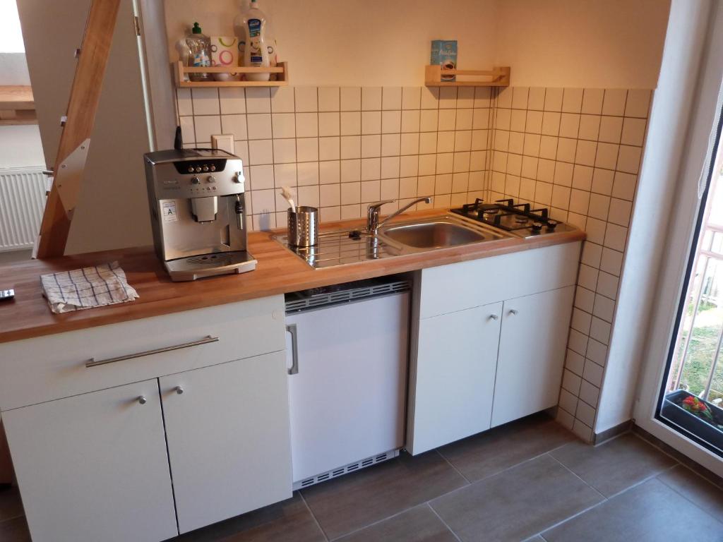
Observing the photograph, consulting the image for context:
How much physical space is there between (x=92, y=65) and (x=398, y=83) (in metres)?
1.16

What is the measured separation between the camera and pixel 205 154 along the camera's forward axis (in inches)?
65.8

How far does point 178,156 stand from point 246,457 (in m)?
0.96

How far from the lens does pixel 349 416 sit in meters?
1.91

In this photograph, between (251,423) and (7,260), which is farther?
(7,260)

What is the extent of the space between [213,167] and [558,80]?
144cm

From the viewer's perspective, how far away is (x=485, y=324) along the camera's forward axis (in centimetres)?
204

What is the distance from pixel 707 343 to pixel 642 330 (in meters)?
0.23

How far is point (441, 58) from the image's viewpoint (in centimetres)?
228

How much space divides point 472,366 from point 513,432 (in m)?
0.46

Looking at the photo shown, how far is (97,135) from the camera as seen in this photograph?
2.44 m

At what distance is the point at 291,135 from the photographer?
82.2 inches

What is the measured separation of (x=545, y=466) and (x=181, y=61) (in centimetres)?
200

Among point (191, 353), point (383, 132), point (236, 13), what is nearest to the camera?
point (191, 353)

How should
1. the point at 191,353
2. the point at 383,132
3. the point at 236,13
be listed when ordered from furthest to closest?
the point at 383,132
the point at 236,13
the point at 191,353

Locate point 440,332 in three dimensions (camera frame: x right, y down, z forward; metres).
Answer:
(0.29, 0.22, 1.95)

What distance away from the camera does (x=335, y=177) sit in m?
2.23

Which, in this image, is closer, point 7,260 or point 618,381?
point 618,381

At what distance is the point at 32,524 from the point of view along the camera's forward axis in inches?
56.9

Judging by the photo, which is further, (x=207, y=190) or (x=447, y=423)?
(x=447, y=423)

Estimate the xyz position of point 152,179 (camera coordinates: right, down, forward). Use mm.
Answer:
(-624, -273, 1597)

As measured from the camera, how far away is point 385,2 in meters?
2.12

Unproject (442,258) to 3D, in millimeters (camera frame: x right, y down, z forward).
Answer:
(276, -42, 1826)
